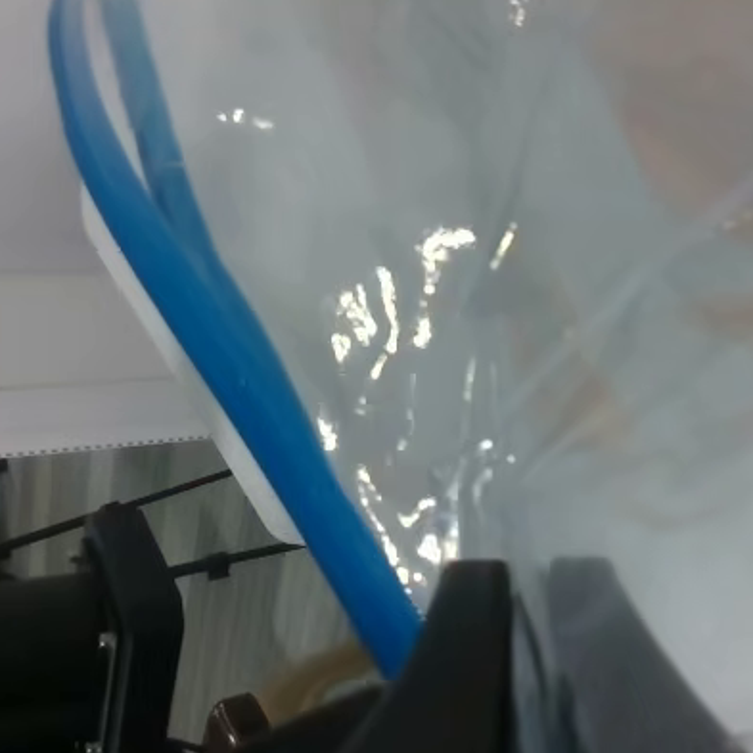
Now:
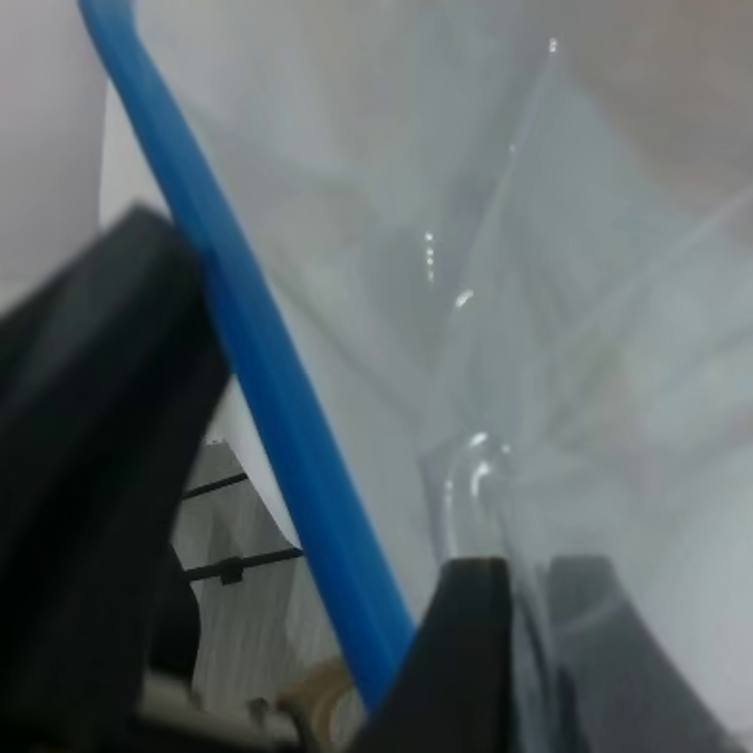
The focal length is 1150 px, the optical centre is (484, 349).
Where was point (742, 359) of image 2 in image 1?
[724, 351]
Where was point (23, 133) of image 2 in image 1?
[7, 127]
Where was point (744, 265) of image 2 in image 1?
[726, 258]
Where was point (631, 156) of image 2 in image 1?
[614, 149]
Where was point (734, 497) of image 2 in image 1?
[717, 489]
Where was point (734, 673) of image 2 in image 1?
[717, 665]
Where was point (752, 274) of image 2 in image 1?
[734, 267]
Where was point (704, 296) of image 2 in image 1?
[686, 288]
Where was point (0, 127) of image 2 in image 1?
out of view
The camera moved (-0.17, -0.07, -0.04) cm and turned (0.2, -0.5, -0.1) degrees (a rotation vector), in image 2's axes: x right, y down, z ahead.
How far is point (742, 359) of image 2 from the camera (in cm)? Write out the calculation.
Same point in image 1: (724, 351)
Lens distortion: small
Without the rotation = (724, 351) rotated by (-0.2, 0.5, 0.1) degrees = (734, 355)
Disparity in x = 734 − 742 = -8 px, too small to triangulate
Estimated depth ≈ 31.2 cm
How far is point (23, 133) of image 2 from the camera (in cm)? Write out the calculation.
Same point in image 1: (7, 127)
Lens distortion: small
Without the rotation = (7, 127) rotated by (-0.2, 0.5, 0.1) degrees = (19, 131)
Disparity in x = 19 − 23 = -4 px, too small to triangulate
Estimated depth ≈ 97.0 cm
